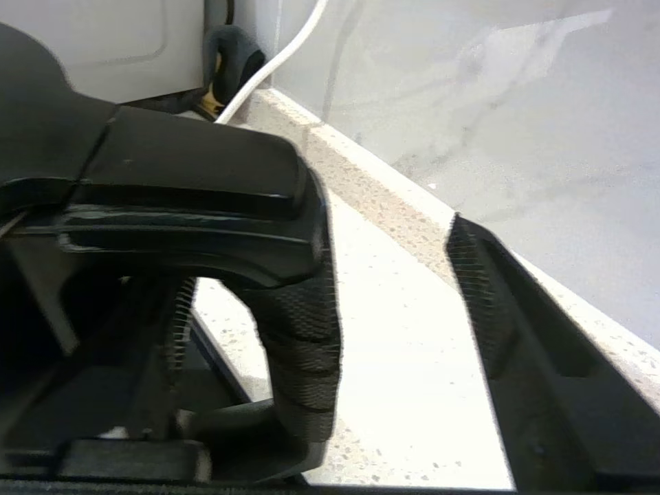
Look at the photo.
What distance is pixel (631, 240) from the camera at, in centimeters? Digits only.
26.7

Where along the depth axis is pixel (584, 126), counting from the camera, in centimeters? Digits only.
26.7

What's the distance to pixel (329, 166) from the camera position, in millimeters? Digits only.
415

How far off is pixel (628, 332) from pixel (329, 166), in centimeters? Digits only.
25.9

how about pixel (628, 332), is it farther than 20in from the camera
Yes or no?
No.

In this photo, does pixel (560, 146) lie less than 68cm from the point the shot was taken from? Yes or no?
Yes.

